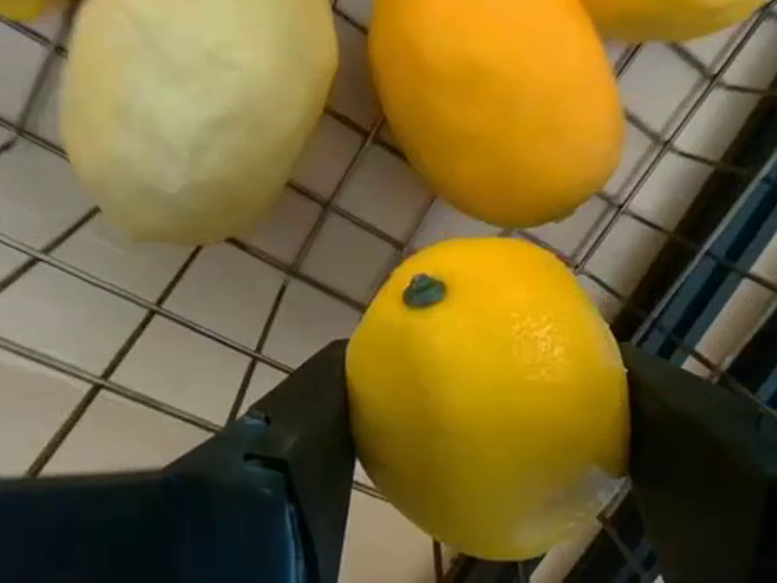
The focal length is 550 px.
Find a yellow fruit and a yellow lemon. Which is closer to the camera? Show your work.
Yellow fruit: at (484, 367), depth ≈ 8.1 cm
Yellow lemon: at (652, 10), depth ≈ 13.0 cm
Comparison: 8.1 < 13.0
Closer to the camera: yellow fruit
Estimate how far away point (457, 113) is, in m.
0.12
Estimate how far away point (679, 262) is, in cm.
18.6
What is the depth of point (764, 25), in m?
0.17
